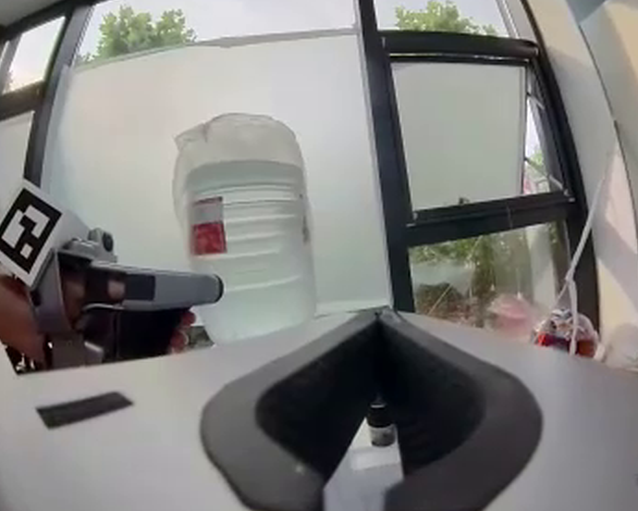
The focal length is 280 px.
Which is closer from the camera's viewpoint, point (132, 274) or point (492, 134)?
point (132, 274)

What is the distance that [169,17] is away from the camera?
1055 mm

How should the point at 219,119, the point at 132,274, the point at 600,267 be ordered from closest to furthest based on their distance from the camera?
the point at 132,274 < the point at 219,119 < the point at 600,267

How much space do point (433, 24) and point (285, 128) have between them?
118.0 cm

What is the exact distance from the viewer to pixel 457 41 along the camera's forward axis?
3.036 ft

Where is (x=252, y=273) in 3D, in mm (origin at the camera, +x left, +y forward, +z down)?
(116, 510, 32)

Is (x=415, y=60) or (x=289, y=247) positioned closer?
(x=289, y=247)

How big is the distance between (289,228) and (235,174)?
13.9 cm

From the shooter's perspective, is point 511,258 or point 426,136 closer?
point 426,136

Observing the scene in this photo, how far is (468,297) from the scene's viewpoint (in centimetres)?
125.0

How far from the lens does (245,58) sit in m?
1.04

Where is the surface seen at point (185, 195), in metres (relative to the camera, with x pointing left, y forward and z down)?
(0.260, 0.528, -0.105)

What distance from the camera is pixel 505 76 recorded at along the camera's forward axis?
1.01m

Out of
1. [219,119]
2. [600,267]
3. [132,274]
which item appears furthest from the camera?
[600,267]

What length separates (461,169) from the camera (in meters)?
1.09

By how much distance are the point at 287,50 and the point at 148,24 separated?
80.6 centimetres

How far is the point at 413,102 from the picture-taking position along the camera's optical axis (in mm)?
1050

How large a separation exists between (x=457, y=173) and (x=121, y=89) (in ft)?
5.36

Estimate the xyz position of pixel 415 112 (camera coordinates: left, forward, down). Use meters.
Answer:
(-0.408, 1.055, -0.612)

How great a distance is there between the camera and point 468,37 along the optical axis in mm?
918

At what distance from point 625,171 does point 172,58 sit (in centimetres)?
204.6

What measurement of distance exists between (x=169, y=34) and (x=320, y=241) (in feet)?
4.11

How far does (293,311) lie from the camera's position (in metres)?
0.55
